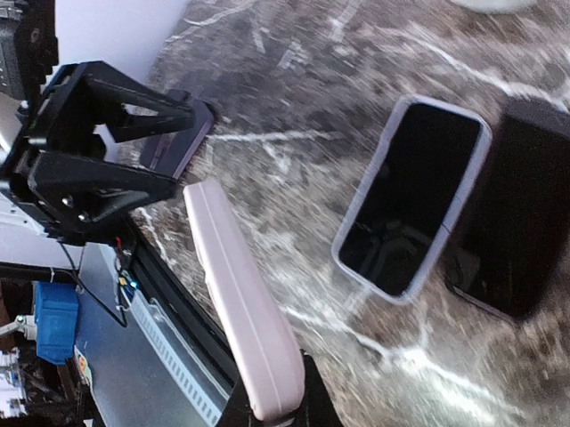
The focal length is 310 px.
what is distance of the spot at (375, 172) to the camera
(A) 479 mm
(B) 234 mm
B
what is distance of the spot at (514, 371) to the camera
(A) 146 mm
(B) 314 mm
A
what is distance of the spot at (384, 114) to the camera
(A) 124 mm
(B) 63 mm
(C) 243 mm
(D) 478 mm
C
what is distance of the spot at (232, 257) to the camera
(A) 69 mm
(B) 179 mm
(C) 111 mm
A
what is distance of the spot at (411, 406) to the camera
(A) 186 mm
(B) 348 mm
A
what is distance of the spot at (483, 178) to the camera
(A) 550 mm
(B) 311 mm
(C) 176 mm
C
